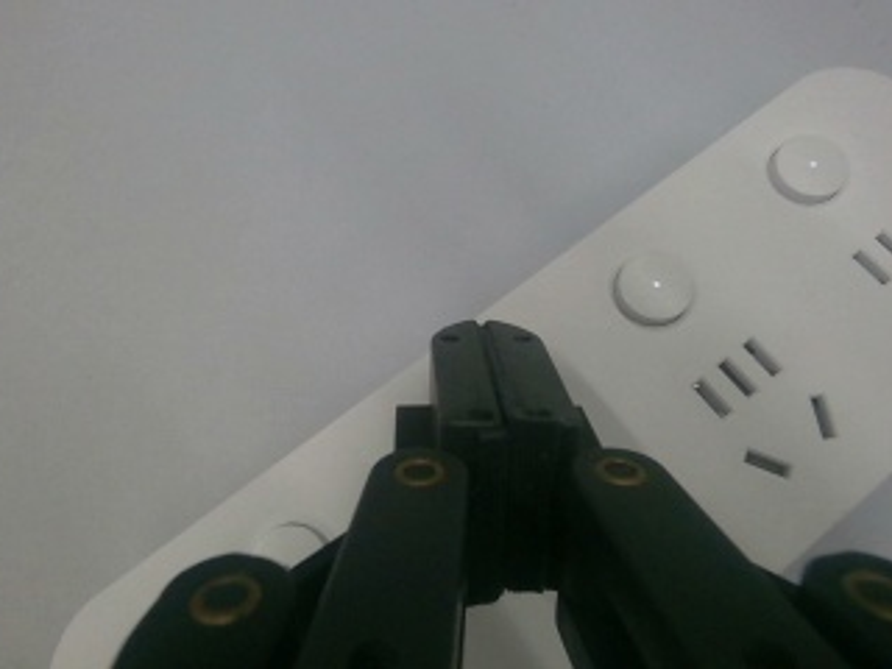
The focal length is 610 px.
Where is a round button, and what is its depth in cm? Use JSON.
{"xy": [656, 288], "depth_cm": 11.5}
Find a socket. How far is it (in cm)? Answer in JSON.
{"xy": [762, 405], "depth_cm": 10.8}
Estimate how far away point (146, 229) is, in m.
0.161
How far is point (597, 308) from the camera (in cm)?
11.6
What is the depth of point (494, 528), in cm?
7.1
